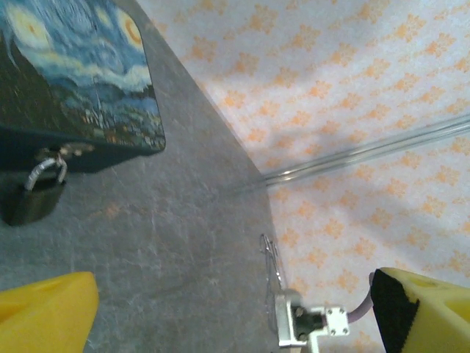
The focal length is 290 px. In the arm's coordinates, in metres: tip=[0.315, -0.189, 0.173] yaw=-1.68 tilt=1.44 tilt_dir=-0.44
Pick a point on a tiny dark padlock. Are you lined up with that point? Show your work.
Tiny dark padlock: at (33, 198)
Going straight down, the gripper lands: left of the image
Offset right in the image: about -0.008 m (measured parallel to the ground, though from here the point appears right of the landing spot)
Offset up in the image: about 0.075 m
Image right, in the arm's axes = (cos(yaw), sin(yaw)) = (cos(-1.68), sin(-1.68)) = (-0.109, -0.994)
Image up, in the arm's axes = (-sin(yaw), cos(yaw)) = (0.994, -0.109)
Move = offset right * image right + offset up * image up = -0.008 * (-0.109, -0.994) + 0.075 * (0.994, -0.109) = (0.075, 0.000) m
New position = tip + move = (0.315, -0.189) + (0.075, 0.000) = (0.390, -0.189) m
Length of the move = sqrt(0.075^2 + 0.000^2) = 0.075 m
Lined up (within 0.02 m)? 0.075 >= 0.02, so no
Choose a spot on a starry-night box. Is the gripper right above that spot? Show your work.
Starry-night box: at (73, 73)
Going straight down, the gripper lands: left of the image
Offset right in the image: about -0.049 m (measured parallel to the ground, though from here the point appears right of the landing spot)
Offset up in the image: about 0.123 m
Image right, in the arm's axes = (cos(yaw), sin(yaw)) = (cos(-1.68), sin(-1.68)) = (-0.109, -0.994)
Image up, in the arm's axes = (-sin(yaw), cos(yaw)) = (0.994, -0.109)
Move = offset right * image right + offset up * image up = -0.049 * (-0.109, -0.994) + 0.123 * (0.994, -0.109) = (0.128, 0.035) m
New position = tip + move = (0.315, -0.189) + (0.128, 0.035) = (0.443, -0.154) m
Length of the move = sqrt(0.128^2 + 0.035^2) = 0.133 m
Lined up (within 0.02 m)? 0.133 >= 0.02, so no
